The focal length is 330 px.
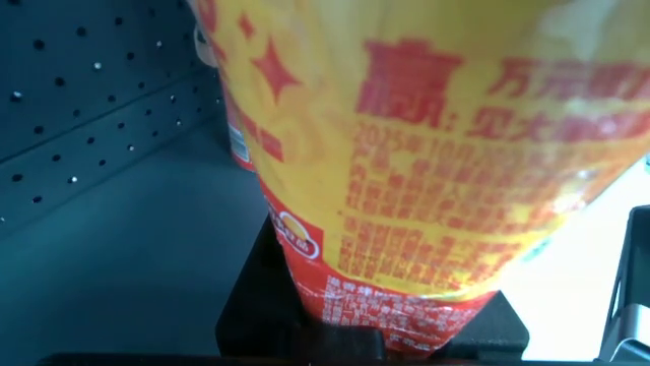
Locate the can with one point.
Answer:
(437, 153)

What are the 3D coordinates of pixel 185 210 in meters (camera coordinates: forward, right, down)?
(0.267, -0.112, 0.019)

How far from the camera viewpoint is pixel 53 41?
195 mm

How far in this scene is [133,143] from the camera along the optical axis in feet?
0.904

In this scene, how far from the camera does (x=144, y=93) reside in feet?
0.856

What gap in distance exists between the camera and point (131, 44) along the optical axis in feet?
0.765

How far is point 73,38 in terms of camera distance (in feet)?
0.665

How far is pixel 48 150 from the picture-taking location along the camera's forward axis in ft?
0.731

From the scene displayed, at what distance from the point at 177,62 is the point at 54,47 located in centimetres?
8.7

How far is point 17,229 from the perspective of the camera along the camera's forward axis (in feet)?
0.752

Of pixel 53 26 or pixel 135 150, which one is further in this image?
pixel 135 150

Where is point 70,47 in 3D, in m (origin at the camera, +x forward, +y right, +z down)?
(0.204, -0.158, -0.087)

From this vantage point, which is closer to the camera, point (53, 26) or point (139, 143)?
point (53, 26)

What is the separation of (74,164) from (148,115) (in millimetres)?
66

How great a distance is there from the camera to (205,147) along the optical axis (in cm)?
31.2

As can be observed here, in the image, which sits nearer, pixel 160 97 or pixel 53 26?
pixel 53 26

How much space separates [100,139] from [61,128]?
0.091 feet

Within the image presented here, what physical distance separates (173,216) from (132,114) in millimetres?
87
